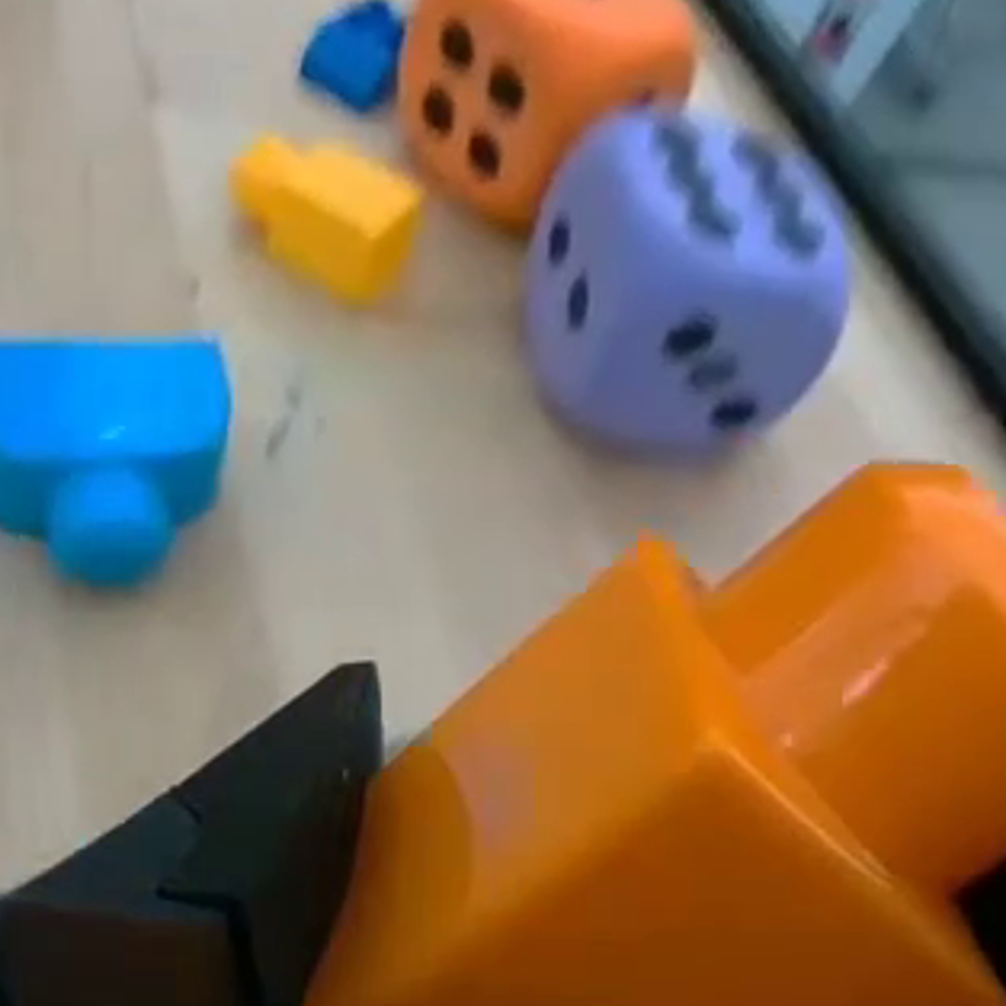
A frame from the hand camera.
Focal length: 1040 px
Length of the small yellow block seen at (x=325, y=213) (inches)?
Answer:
approx. 2.4 inches
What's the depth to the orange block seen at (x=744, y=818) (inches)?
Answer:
approx. 2.5 inches
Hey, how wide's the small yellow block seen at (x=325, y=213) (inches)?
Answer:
approx. 1.7 inches
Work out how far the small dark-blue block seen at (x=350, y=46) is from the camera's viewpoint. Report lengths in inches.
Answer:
approx. 15.3 inches
